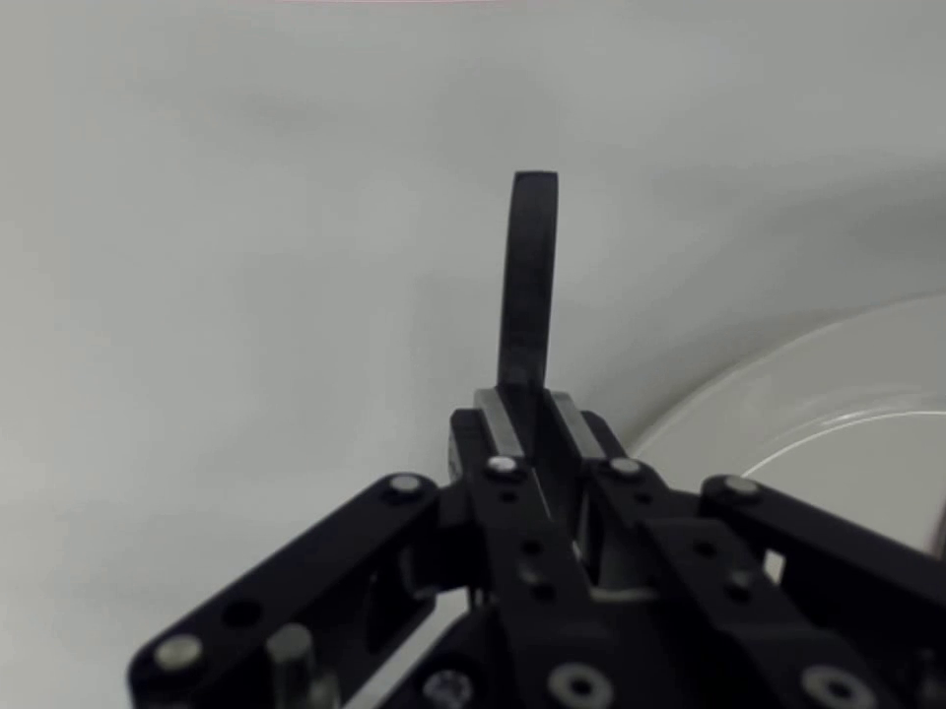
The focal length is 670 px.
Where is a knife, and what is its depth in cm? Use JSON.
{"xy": [530, 276], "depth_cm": 16.4}
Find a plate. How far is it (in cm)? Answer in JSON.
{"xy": [796, 444], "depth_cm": 23.2}
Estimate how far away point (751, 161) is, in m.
0.203
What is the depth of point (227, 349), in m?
0.225
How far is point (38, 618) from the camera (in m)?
0.266
